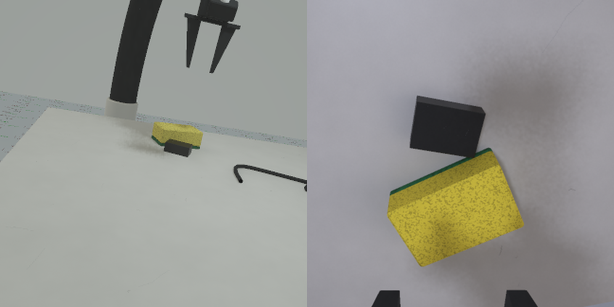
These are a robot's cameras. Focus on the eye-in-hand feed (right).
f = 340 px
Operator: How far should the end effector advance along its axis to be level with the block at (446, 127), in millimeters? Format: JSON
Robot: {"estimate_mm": 137}
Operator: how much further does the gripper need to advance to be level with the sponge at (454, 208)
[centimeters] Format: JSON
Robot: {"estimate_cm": 12}
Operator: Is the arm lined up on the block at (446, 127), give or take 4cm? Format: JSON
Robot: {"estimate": true}
